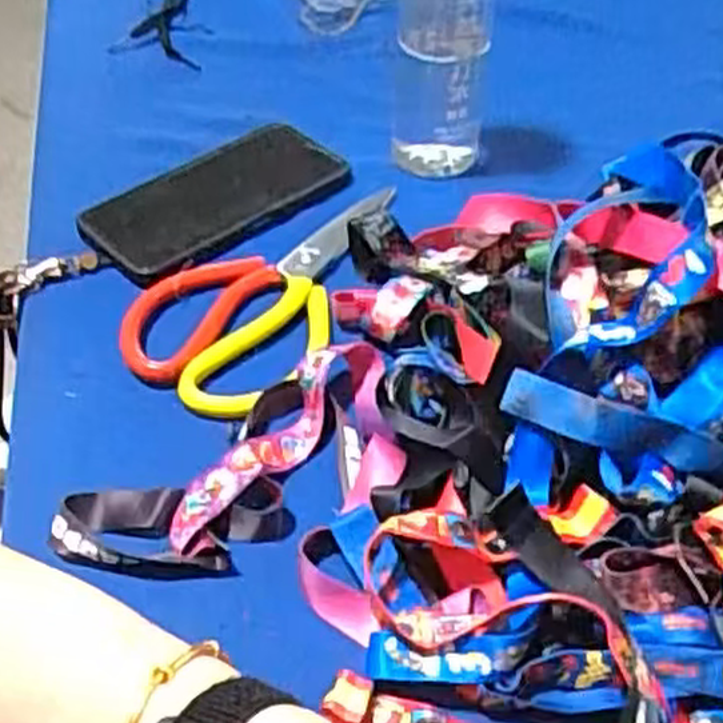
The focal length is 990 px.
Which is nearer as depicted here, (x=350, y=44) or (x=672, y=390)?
(x=672, y=390)

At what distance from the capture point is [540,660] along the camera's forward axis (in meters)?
0.395

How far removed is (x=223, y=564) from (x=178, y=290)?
187 mm

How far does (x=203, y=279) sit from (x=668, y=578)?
0.304 m

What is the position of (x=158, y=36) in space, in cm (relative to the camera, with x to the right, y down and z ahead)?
(-15.9, -24.8, 78.7)

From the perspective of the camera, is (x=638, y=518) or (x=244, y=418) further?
(x=244, y=418)

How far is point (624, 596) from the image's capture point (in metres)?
0.400

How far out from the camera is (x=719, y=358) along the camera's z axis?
0.461 metres

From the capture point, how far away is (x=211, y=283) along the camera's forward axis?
1.882 ft

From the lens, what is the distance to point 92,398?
0.522m

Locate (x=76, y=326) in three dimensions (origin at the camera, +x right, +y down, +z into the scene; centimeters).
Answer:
(-16.0, -1.9, 55.3)

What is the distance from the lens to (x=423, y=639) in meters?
0.392

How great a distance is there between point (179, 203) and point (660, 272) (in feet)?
1.015

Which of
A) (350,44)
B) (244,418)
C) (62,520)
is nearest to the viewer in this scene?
(62,520)

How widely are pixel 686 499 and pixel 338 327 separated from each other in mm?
203

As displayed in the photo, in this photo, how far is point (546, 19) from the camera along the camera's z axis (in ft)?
2.798

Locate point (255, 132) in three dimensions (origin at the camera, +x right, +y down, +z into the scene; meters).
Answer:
(-0.072, -0.151, 0.680)

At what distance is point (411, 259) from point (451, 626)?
23.2 cm

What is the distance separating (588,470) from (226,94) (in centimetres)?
42.4

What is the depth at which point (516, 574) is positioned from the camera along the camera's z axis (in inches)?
16.89

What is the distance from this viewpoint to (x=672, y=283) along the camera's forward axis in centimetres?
43.4

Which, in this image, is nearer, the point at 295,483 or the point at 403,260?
the point at 295,483

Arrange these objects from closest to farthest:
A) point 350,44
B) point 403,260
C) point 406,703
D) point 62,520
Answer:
point 406,703 < point 62,520 < point 403,260 < point 350,44
